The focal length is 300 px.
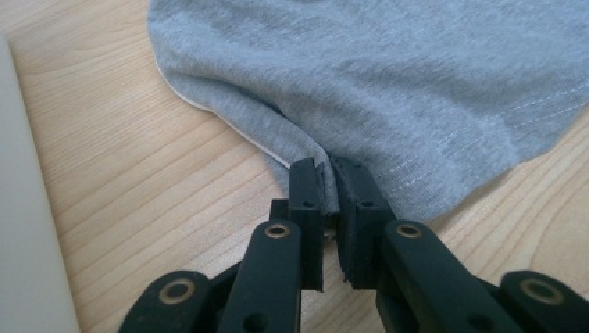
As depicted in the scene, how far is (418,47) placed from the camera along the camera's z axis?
12.6 centimetres

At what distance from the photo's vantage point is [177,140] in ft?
0.453

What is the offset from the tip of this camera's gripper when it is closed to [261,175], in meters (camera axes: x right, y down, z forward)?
(-0.023, -0.003, 0.004)

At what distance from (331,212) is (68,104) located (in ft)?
0.509

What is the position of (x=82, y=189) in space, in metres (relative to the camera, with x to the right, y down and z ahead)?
(-0.095, 0.011, 0.134)

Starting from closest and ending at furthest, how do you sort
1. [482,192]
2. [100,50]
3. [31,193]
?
[482,192]
[31,193]
[100,50]

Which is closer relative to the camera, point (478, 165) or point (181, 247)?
point (478, 165)

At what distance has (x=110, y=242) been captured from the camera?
12.0 centimetres

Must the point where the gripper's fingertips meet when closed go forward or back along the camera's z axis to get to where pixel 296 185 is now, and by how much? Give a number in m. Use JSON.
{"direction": "back", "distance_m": 0.027}

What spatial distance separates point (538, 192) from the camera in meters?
0.105

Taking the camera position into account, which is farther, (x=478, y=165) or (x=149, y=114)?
(x=149, y=114)

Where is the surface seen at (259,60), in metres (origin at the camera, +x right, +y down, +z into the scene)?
(-0.015, -0.047, 0.133)

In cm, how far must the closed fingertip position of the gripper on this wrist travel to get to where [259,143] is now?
2.8

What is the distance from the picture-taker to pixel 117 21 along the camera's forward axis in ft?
0.609

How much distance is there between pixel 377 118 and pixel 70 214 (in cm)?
13.3

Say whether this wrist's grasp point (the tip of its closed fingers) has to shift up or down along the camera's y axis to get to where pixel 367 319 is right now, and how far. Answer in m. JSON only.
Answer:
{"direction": "down", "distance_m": 0.043}

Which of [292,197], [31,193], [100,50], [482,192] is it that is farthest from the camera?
[100,50]

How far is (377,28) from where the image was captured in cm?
14.3

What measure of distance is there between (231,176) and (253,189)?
0.012m

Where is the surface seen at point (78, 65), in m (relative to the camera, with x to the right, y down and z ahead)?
(-0.124, -0.058, 0.172)

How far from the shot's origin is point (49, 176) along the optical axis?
0.139 m

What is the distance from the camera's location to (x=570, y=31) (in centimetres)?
12.0

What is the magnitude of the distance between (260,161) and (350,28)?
0.085m

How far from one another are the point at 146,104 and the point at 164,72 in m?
0.019

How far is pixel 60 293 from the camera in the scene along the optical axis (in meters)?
0.106

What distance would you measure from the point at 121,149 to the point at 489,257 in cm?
15.6

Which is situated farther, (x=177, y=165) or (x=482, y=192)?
(x=177, y=165)
